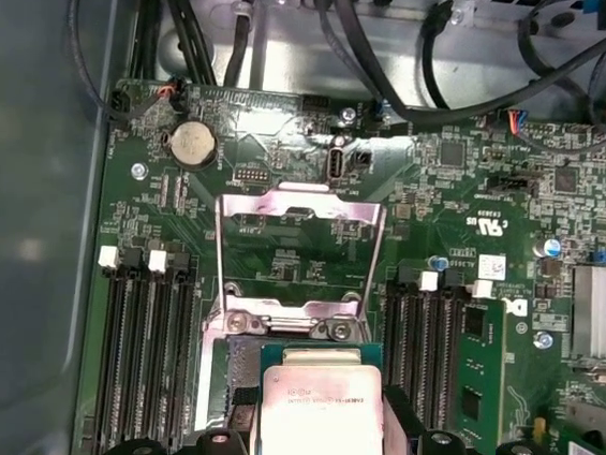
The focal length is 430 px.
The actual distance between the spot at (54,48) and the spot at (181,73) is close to 7.3cm.
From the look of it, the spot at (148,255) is 19.0cm from the camera.
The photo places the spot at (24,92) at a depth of 13.4cm.
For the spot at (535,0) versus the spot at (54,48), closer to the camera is the spot at (54,48).
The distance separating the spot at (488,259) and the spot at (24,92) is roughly 19.9cm.
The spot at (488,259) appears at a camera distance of 20.3cm.
